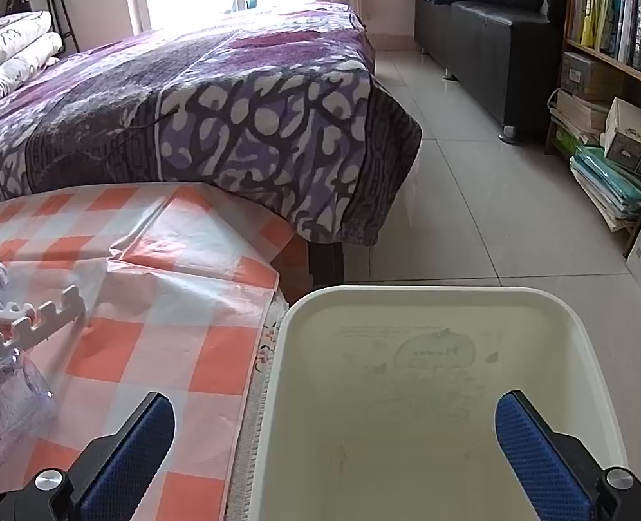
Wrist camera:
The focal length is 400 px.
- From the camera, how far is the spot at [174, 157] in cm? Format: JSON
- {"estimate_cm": 49.3}
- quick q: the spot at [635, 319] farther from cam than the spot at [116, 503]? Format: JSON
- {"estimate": true}
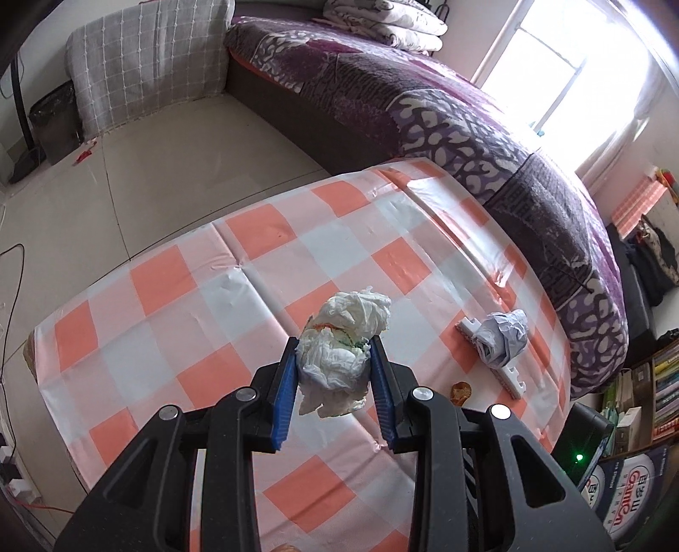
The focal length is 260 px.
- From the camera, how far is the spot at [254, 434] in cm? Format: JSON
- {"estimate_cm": 6.4}
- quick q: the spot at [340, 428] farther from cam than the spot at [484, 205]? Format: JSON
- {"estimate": false}
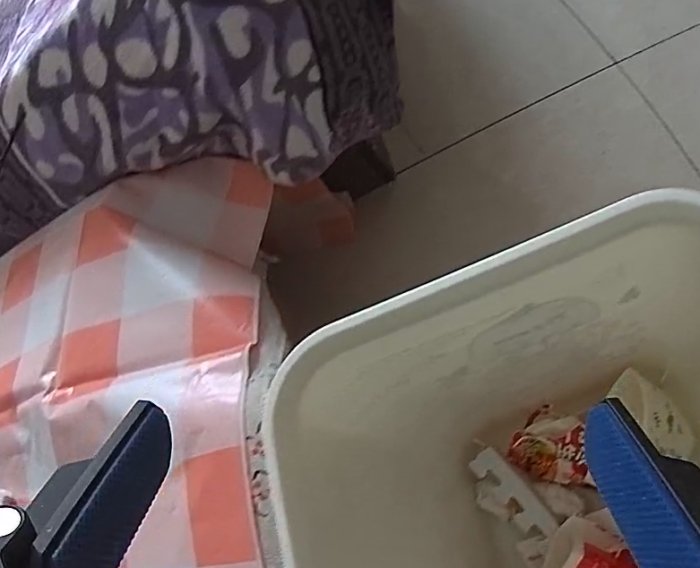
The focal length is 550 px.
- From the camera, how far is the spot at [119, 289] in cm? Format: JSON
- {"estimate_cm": 35.7}
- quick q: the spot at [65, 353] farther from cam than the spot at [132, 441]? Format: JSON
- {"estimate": true}
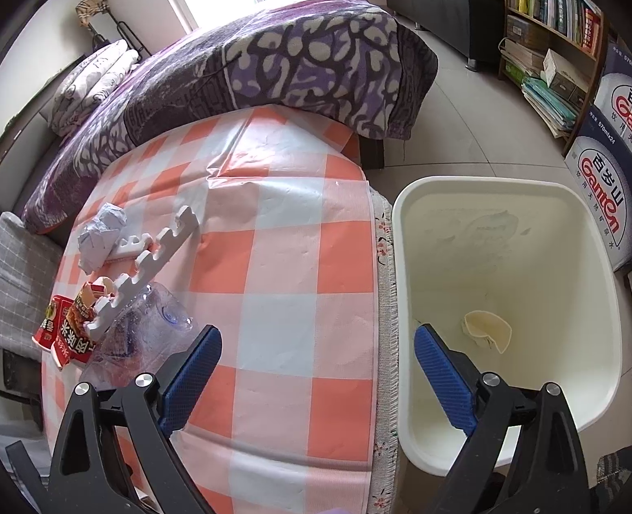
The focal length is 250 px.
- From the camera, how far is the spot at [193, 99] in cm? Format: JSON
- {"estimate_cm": 33.9}
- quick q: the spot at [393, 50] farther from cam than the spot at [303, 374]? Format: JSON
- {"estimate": true}
